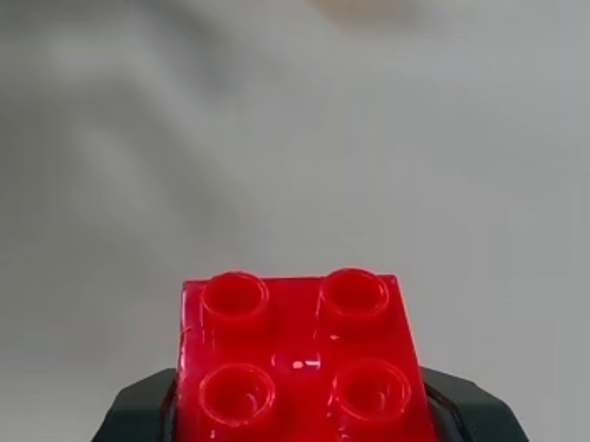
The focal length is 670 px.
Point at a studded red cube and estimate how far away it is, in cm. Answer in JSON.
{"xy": [305, 429], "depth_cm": 7.7}
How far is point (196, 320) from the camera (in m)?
0.088
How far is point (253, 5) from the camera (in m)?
0.232
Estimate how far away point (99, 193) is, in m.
0.173
